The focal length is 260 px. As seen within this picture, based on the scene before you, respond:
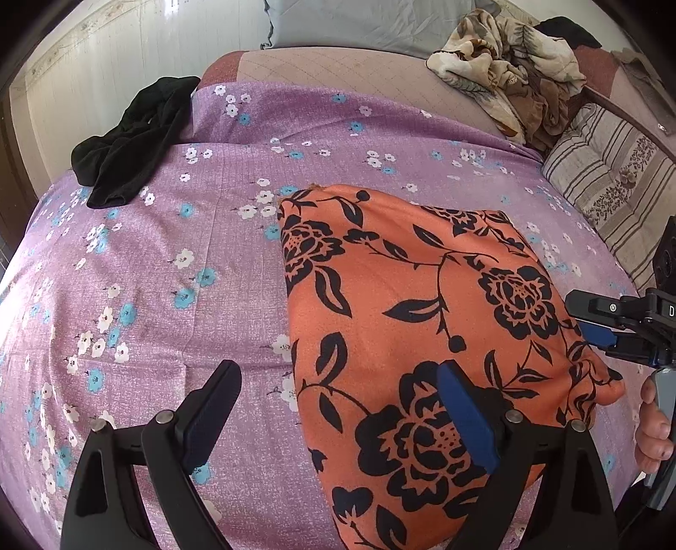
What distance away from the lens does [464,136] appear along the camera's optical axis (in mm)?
423

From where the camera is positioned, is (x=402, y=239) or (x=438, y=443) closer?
(x=438, y=443)

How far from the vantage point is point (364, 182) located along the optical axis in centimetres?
32.8

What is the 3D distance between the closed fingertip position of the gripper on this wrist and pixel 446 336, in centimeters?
6.3

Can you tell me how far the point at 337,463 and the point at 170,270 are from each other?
226 millimetres

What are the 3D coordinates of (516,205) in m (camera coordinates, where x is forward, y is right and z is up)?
(0.338, 0.299, 0.142)

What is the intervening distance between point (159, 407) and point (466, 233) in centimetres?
27.9

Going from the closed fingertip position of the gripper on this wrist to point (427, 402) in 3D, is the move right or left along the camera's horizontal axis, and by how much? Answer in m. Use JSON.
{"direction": "right", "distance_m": 0.045}

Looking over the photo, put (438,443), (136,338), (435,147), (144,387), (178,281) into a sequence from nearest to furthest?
(438,443)
(144,387)
(136,338)
(178,281)
(435,147)

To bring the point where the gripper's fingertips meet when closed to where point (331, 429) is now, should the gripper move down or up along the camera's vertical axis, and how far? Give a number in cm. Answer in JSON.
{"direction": "down", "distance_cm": 2.8}

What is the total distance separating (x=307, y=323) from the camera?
0.461 feet

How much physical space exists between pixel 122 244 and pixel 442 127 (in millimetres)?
574

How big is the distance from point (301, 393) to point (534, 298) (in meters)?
0.177

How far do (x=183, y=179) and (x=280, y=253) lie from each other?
24.3 cm

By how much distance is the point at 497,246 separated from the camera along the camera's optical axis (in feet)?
0.626

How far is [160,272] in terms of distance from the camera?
0.706ft

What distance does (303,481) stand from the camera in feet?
0.409

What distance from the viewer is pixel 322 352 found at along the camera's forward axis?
0.423 ft

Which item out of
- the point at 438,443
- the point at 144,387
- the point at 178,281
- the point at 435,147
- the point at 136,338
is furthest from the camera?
the point at 435,147

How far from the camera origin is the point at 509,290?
15.5 centimetres

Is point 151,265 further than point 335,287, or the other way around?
point 151,265

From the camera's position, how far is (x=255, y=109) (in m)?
0.363

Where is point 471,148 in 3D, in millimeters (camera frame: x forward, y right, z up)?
(431, 283, 300)

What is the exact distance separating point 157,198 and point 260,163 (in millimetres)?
165

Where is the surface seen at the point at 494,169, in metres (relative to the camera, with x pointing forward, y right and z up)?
(0.419, 0.326, 0.252)

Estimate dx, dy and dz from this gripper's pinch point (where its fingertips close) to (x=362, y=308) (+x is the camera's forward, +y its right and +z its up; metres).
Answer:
(0.008, 0.014, 0.026)

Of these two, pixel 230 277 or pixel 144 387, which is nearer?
pixel 144 387
